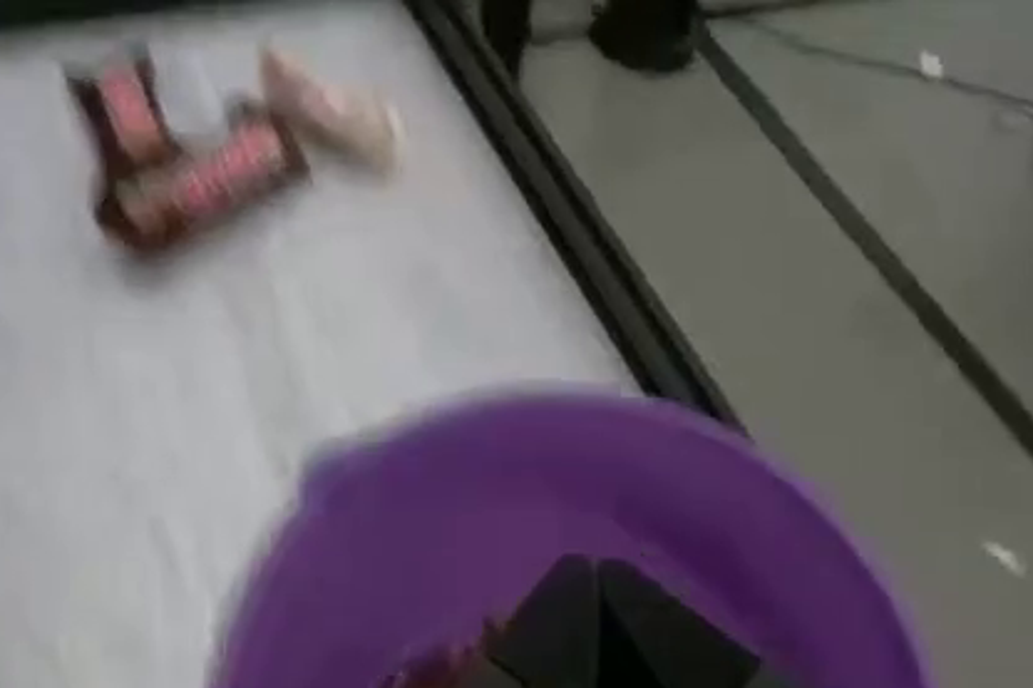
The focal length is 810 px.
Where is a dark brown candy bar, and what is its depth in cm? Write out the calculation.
Pixel: (165, 202)
Opposite edges: (105, 228), (290, 132)
Apparent size = √((290 - 105)² + (228 - 132)²) = 208 px
True size ≈ 9.1 cm
Distance = focal length · true size / apparent size = 810 · 9.1 / 208 = 35.4 cm
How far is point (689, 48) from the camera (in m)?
1.885
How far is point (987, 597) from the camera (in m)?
1.296
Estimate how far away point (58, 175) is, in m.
0.352
